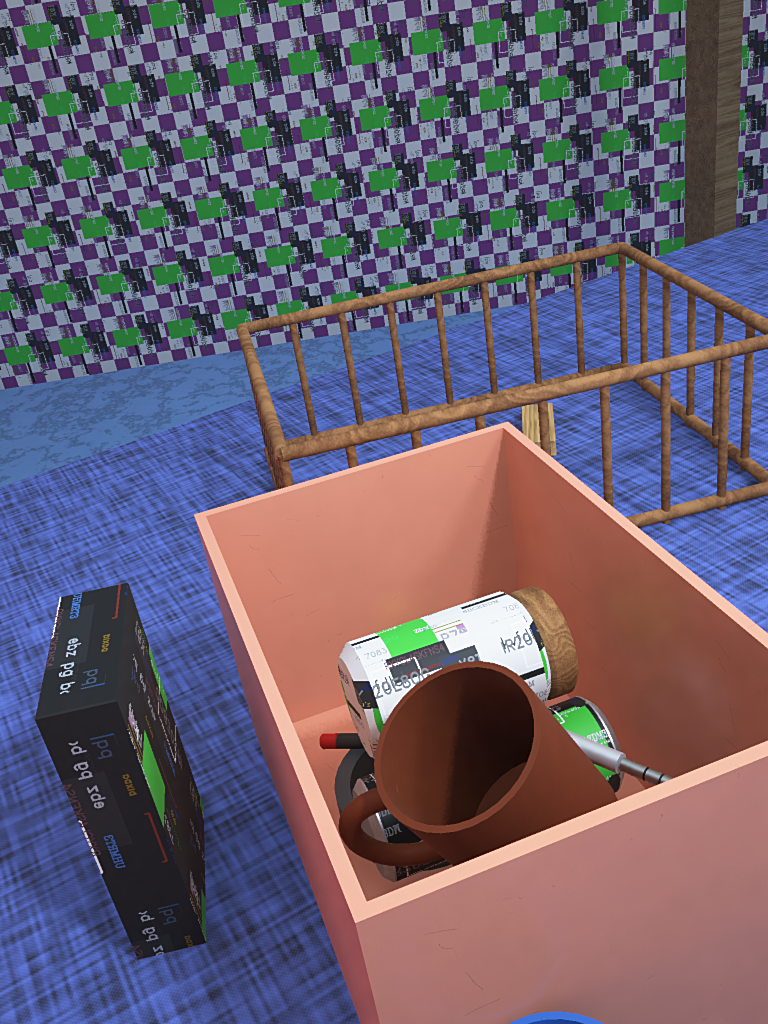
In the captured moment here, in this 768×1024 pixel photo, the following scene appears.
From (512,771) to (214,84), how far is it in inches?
119.79

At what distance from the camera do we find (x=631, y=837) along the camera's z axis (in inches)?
13.61

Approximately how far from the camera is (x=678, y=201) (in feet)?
11.046

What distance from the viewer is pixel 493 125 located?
10.504 ft

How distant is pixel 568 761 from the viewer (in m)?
0.401

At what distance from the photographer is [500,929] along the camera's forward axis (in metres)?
0.343

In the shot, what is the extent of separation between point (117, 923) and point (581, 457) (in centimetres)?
56.8

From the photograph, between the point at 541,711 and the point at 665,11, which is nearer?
the point at 541,711

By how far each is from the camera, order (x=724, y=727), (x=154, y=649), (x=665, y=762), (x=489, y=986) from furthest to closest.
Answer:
(x=154, y=649) → (x=665, y=762) → (x=724, y=727) → (x=489, y=986)

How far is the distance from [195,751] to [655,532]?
1.294 ft

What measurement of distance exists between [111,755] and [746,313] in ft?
1.947

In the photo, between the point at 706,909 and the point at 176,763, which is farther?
the point at 176,763

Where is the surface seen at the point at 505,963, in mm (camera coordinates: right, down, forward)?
(43, 162, 353)

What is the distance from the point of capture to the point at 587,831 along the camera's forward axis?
0.336m

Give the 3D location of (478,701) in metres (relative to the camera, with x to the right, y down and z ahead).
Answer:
(0.042, 0.085, 0.443)

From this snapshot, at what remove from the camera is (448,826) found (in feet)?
1.242

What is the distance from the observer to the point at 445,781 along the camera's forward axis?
17.99 inches
